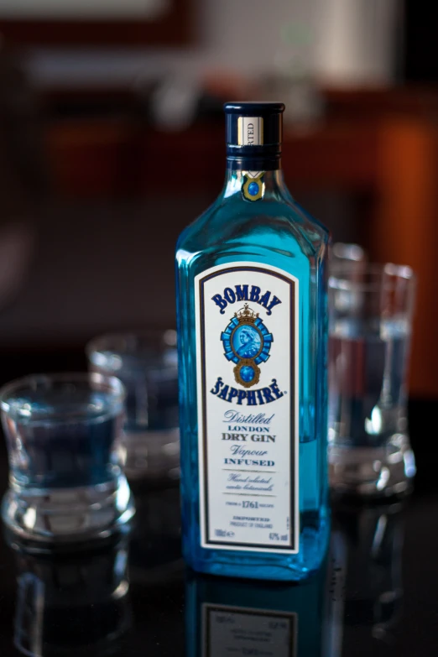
The tall tumbler glass at <369, 378>, length end to end? 6.3in.
Quick one: the dark blue bottle cap or the tall tumbler glass at <369, 378>, which is farther out from the camera? The tall tumbler glass.
How much is the width of the white label with blue border at <247, 408>? 2.3in.
